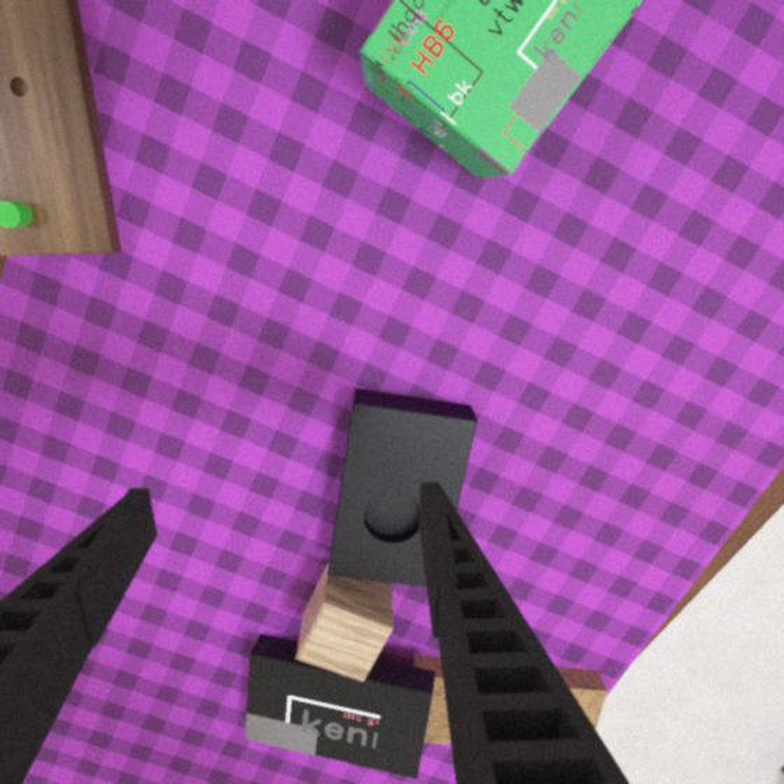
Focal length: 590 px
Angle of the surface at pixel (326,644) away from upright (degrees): 90
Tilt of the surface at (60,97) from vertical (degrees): 90
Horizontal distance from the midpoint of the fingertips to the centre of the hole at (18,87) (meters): 0.157
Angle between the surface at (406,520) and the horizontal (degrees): 1
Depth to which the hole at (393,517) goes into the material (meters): 0.007
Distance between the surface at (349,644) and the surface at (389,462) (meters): 0.084
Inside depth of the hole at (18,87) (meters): 0.003
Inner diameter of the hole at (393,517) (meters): 0.025
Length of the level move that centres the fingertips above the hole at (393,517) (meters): 0.055
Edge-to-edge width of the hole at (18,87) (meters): 0.006
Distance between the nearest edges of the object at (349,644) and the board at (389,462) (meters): 0.004
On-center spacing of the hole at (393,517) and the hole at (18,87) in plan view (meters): 0.212
